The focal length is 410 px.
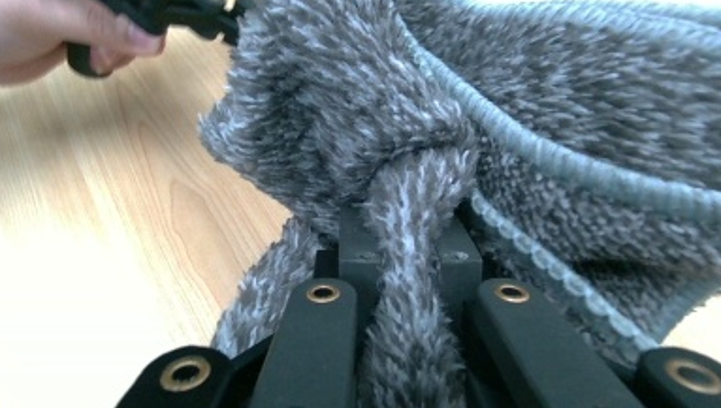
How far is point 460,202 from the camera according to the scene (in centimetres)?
9.7

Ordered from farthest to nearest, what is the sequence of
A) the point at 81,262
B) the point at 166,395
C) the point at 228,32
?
the point at 81,262
the point at 228,32
the point at 166,395

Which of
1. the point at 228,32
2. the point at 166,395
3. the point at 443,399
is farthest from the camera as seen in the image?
the point at 228,32

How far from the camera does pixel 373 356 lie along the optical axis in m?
0.08

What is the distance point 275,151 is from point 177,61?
0.24 meters

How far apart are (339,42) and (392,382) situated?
7.0 cm

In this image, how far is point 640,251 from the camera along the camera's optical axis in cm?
8.4

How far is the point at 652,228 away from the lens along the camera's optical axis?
0.08 meters

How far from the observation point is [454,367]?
76 millimetres

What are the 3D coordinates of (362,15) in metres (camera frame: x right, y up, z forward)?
(0.000, 0.041, 0.089)

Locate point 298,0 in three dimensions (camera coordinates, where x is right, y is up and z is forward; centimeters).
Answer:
(-1.3, 4.4, 8.8)

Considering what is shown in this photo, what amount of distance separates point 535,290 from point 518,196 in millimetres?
28

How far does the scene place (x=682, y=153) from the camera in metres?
0.08

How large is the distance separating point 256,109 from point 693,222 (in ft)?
0.31

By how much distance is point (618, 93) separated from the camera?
8.7 centimetres

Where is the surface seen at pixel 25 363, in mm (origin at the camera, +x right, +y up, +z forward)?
(-173, -82, 207)

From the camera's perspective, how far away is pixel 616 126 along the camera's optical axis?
0.09 meters

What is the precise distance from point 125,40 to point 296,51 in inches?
5.51

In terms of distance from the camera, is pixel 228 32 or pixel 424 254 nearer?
pixel 424 254

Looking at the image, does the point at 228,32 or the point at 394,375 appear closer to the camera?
the point at 394,375

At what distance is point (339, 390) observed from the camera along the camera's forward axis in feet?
0.17

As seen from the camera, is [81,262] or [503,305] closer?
[503,305]

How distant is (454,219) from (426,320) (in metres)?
0.03
